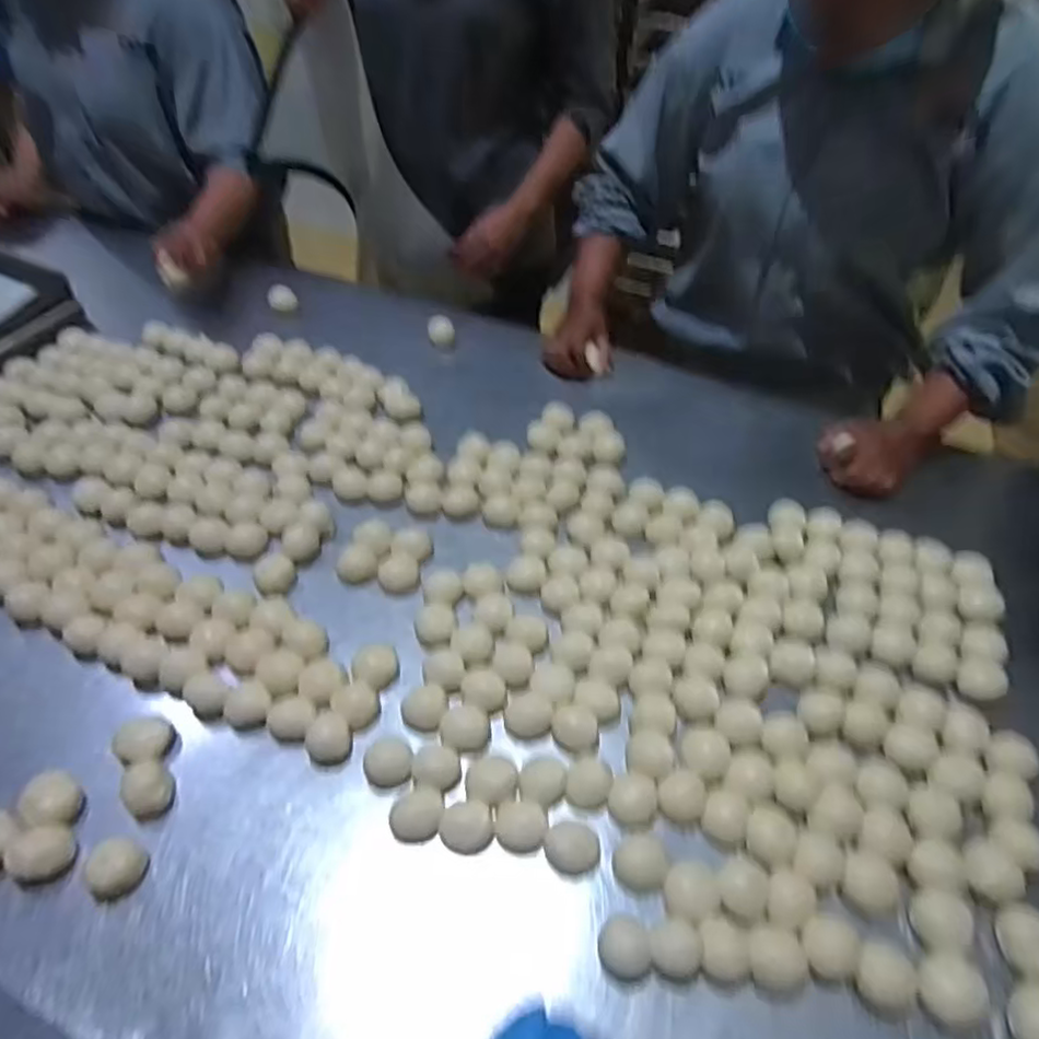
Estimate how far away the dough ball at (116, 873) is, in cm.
58.2
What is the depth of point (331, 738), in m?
0.647
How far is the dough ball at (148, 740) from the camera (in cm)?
65.3
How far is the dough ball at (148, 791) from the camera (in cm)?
62.6
